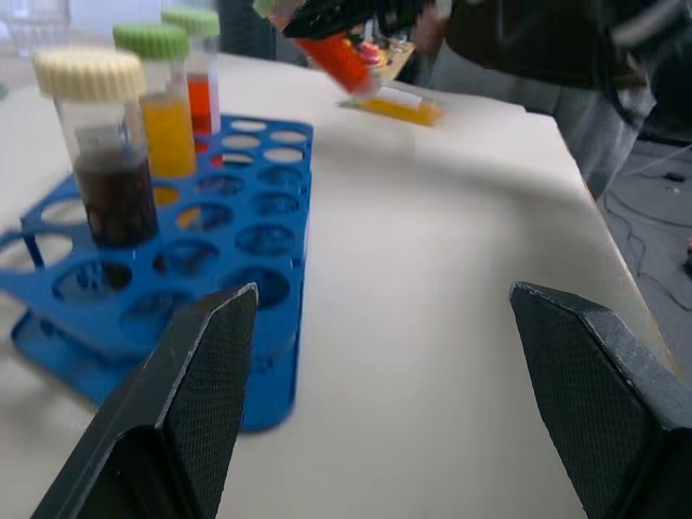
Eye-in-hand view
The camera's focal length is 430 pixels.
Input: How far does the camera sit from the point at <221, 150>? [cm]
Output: roughly 28.1 cm
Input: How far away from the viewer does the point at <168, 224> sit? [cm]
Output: roughly 20.3 cm
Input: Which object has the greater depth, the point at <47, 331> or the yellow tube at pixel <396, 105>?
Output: the yellow tube at pixel <396, 105>
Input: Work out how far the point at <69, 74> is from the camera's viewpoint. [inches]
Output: roughly 5.6 in
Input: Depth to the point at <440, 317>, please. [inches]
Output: roughly 9.2 in
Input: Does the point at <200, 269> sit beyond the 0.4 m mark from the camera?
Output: no
